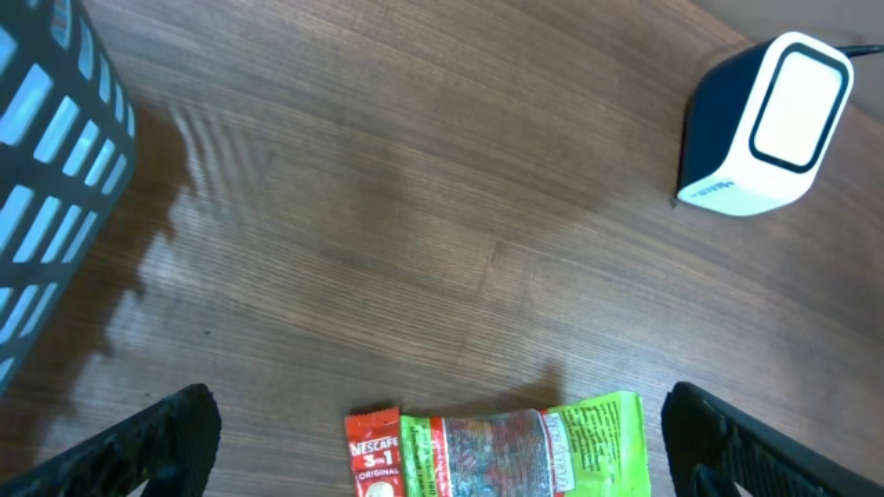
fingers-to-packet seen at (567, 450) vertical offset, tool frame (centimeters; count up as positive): -17.0
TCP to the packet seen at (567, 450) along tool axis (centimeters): 13.0
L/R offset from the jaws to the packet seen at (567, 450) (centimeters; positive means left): -7.9
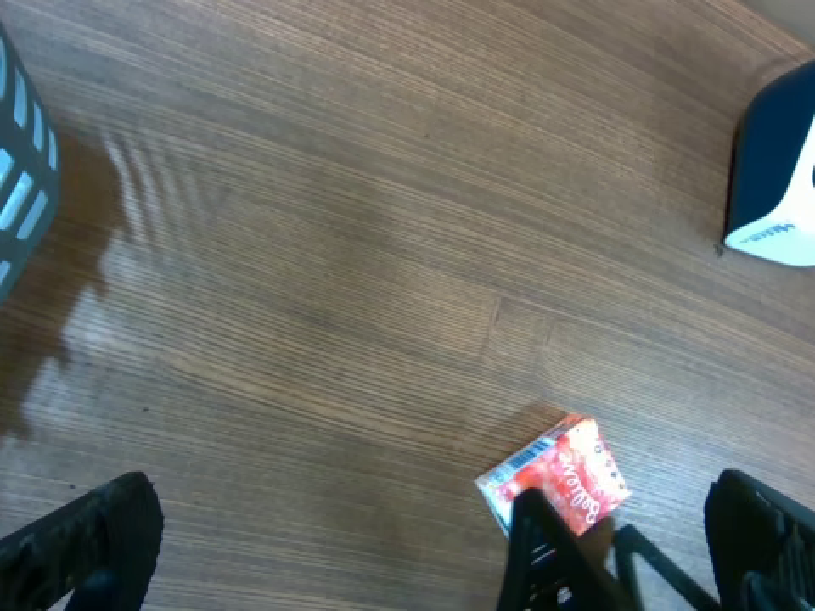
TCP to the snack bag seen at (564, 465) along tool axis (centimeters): 17.2
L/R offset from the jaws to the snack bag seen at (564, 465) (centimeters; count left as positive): -7.3
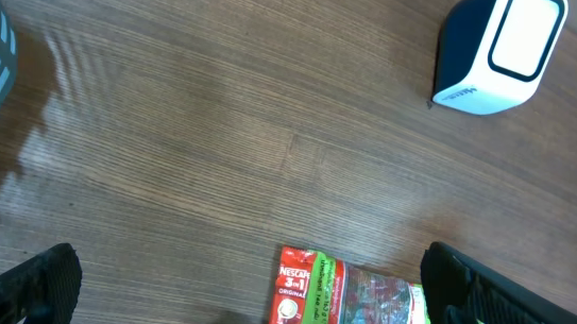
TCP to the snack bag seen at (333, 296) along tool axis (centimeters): 15.7
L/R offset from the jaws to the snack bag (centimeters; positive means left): -7.6
